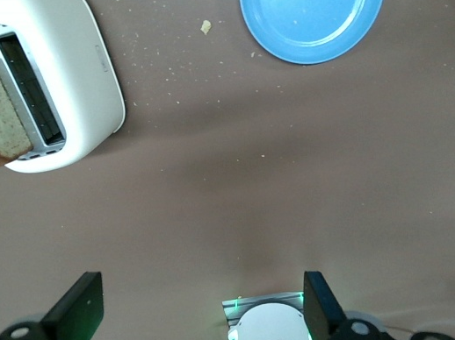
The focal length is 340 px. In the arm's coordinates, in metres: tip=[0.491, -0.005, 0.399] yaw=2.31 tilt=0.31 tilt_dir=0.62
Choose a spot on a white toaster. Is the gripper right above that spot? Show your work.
White toaster: pixel (75, 49)
Where the gripper would land: (228, 90)
Gap right in the image ≈ -0.182 m
Gap up in the image ≈ 0.079 m
Image right, in the arm's axes = (cos(yaw), sin(yaw)) = (cos(2.31), sin(2.31)) = (-0.674, 0.739)
Image up, in the arm's axes = (-sin(yaw), cos(yaw)) = (-0.739, -0.674)
Move = gap right * image right + gap up * image up = -0.182 * (-0.674, 0.739) + 0.079 * (-0.739, -0.674) = (0.064, -0.188) m
New position = tip + move = (0.491, -0.005) + (0.064, -0.188) = (0.555, -0.193) m
Distance to move = sqrt(0.064^2 + (-0.188)^2) = 0.199 m
Lined up (within 0.02 m)? 0.199 >= 0.02, so no
